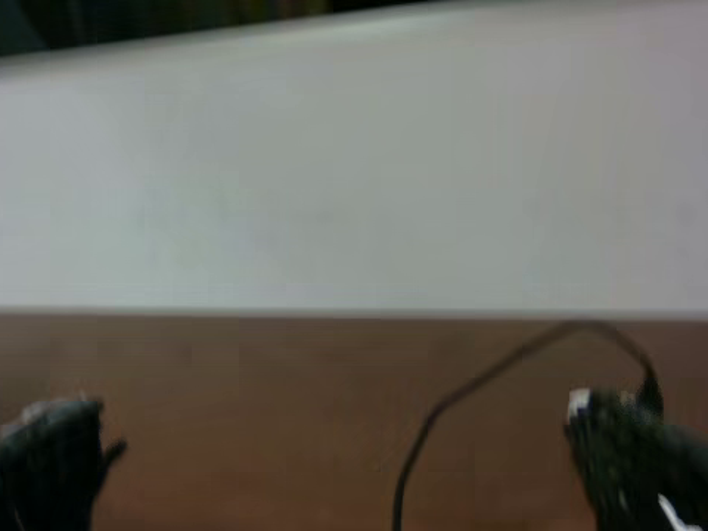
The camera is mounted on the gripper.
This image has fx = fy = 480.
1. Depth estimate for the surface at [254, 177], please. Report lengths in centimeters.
62.8 cm
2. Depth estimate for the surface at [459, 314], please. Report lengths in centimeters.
62.7 cm
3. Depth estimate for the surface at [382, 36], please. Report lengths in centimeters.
54.8 cm
